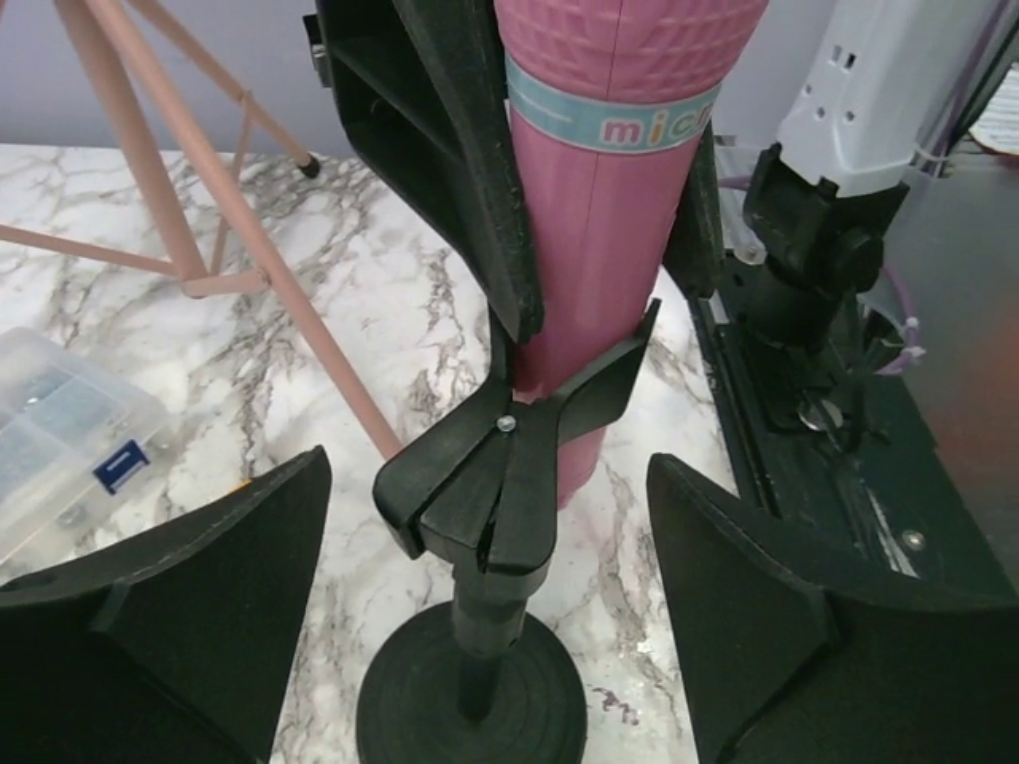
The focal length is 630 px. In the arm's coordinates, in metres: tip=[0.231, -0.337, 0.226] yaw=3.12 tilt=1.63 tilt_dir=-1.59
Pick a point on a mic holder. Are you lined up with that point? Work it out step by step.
Mic holder: pixel (494, 478)
Going straight down, the gripper lands at: (486, 468)
Gap right in the image ≈ 0.002 m
Gap up in the image ≈ -0.013 m
Image right, in the arm's axes = (cos(yaw), sin(yaw)) = (cos(3.12), sin(3.12)) = (-1.000, 0.022)
Image up, in the arm's axes = (-sin(yaw), cos(yaw)) = (-0.022, -1.000)
Move = gap right × image right + gap up × image up = 0.002 × (-1.000, 0.022) + (-0.013) × (-0.022, -1.000) = (-0.002, 0.013) m
New position = tip + move = (0.231, -0.337) + (-0.002, 0.013) = (0.229, -0.324) m
Distance to move = √((-0.002)² + 0.013²) = 0.013 m
Lined up (within 0.02 m)? 0.013 < 0.02, so yes
